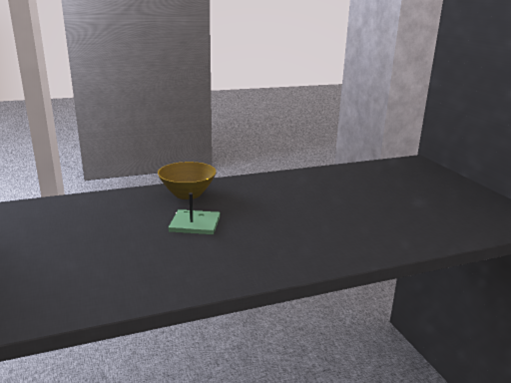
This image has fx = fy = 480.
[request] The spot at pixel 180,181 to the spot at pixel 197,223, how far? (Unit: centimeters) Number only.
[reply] 22.7
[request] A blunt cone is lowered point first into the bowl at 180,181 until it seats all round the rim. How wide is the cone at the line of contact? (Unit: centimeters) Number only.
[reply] 13.6
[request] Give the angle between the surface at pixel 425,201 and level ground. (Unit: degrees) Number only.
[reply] 0
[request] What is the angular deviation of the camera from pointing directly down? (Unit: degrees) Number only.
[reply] 67
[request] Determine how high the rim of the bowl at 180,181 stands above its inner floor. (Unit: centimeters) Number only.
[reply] 5.9
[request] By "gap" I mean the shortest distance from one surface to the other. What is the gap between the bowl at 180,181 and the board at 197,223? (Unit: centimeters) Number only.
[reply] 5.7
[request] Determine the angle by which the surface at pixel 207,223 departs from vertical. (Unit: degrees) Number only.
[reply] 90
